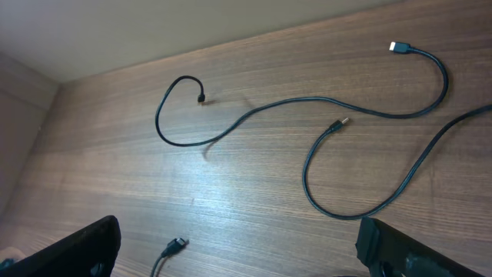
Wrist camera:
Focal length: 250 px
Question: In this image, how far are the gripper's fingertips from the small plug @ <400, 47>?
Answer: Distance is 43.6 centimeters.

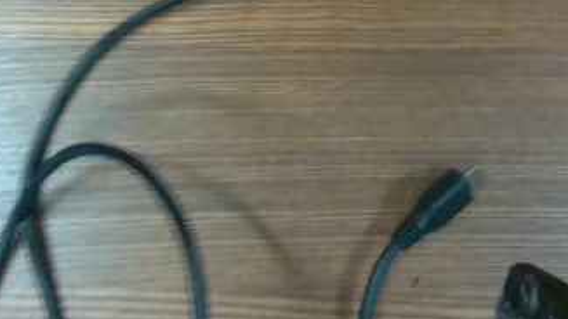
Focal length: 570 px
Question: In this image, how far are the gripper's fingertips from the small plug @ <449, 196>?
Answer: Distance is 18.4 centimeters.

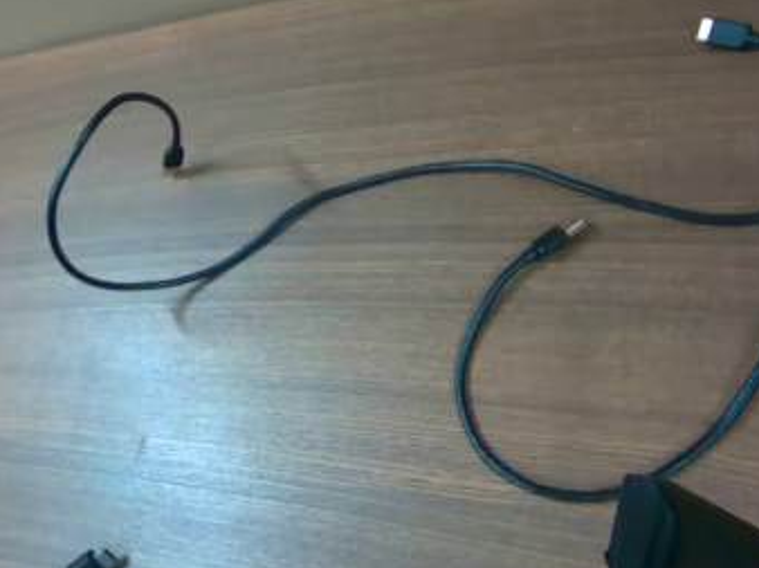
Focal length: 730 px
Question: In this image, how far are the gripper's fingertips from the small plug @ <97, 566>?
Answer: Distance is 41.5 centimeters.

